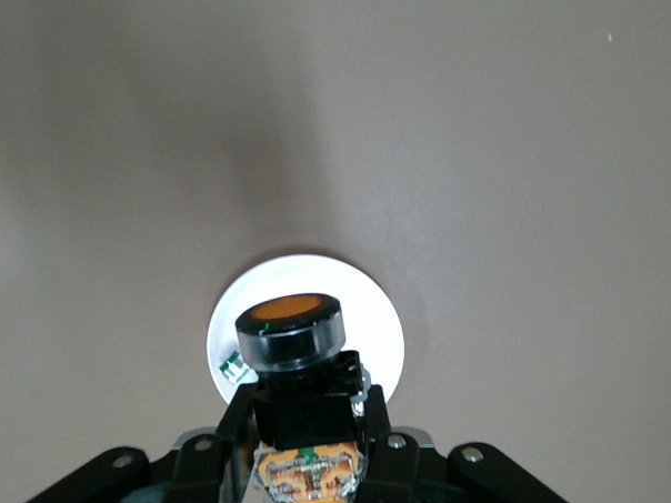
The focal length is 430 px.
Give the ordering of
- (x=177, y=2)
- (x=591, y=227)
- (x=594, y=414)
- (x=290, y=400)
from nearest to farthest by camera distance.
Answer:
(x=290, y=400) → (x=177, y=2) → (x=591, y=227) → (x=594, y=414)

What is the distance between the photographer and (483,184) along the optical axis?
1.280 feet

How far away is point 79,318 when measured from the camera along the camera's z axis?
1.359 ft

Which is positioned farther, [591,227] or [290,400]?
[591,227]

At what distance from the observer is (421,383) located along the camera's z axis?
0.424m

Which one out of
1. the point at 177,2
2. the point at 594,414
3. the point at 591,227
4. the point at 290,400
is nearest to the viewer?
the point at 290,400

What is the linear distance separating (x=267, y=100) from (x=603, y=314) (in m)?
0.376

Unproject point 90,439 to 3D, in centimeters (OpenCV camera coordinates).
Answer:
(-25.0, 19.2, 43.7)

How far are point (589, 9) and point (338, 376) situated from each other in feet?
1.311

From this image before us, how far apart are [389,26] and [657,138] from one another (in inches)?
10.27

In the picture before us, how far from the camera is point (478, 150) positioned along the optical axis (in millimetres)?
385

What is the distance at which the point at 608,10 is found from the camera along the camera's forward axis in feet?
1.193

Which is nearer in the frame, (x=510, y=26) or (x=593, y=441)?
(x=510, y=26)

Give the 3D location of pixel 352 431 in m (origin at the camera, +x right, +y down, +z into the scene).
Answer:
(0.005, 0.055, 0.132)

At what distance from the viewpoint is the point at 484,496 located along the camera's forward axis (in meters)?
0.095

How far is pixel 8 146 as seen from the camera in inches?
15.22

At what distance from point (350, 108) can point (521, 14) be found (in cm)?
16.7

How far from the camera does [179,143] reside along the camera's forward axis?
385 mm

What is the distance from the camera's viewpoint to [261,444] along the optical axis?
5.41 inches

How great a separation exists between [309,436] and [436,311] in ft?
0.979

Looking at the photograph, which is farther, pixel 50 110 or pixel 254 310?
pixel 50 110

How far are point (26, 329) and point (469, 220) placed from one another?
1.437 feet

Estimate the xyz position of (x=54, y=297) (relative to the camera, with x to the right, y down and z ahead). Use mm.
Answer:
(-269, 44, 411)
